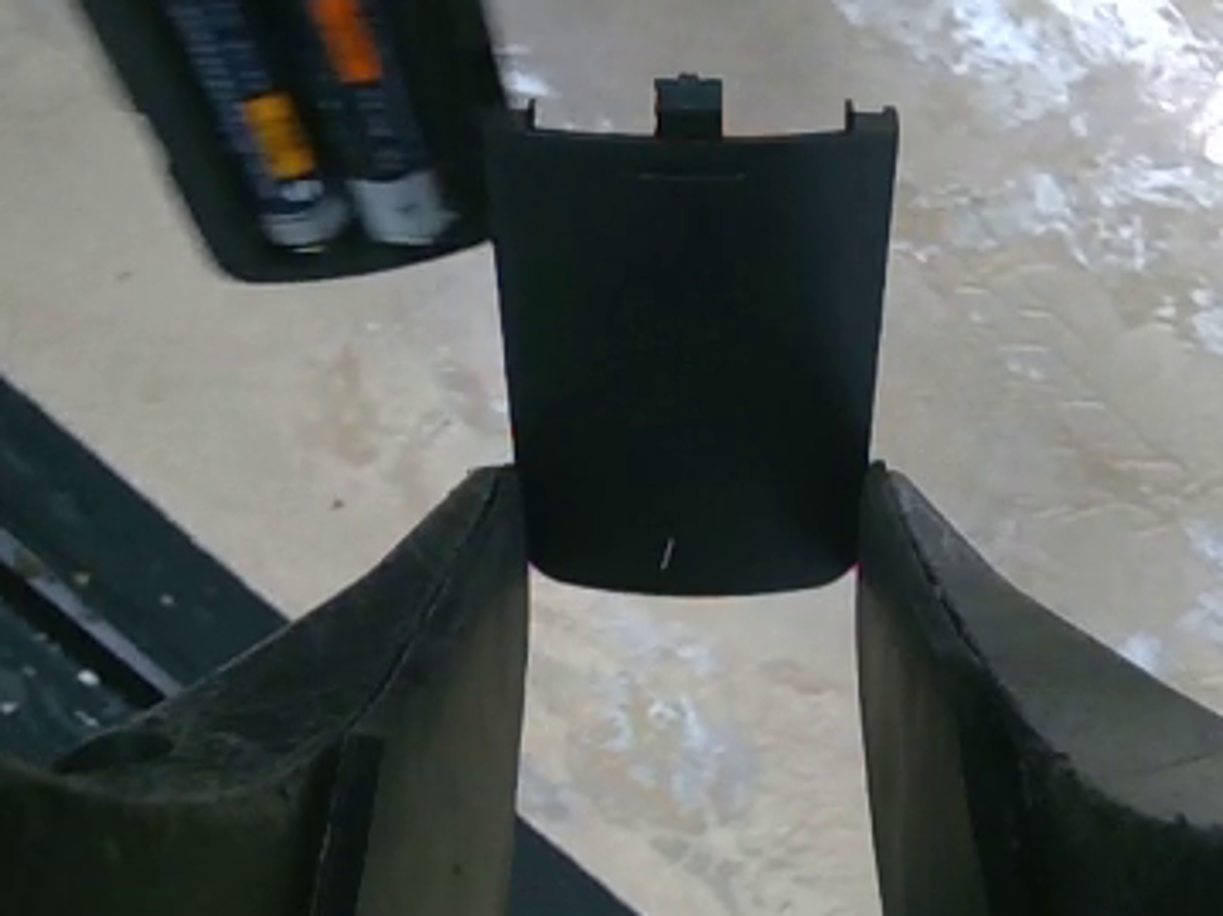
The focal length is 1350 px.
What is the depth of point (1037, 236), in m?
0.255
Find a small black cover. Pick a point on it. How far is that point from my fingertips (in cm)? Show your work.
Where the fingertips would meet: at (695, 499), depth ~ 14.9 cm
Small black cover: at (689, 335), depth ~ 13.2 cm
Forward = object depth - fingertip depth = 13.2 - 14.9 = -1.7 cm
Right of the fingertips ~ 0.0 cm
Down from the fingertips ~ -1.8 cm
Distance = sqrt(forward**2 + right**2 + down**2) = sqrt((-1.7)**2 + 0.0**2 + (-1.8)**2) = 2.5 cm
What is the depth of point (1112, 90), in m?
0.247
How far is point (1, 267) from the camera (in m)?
0.271
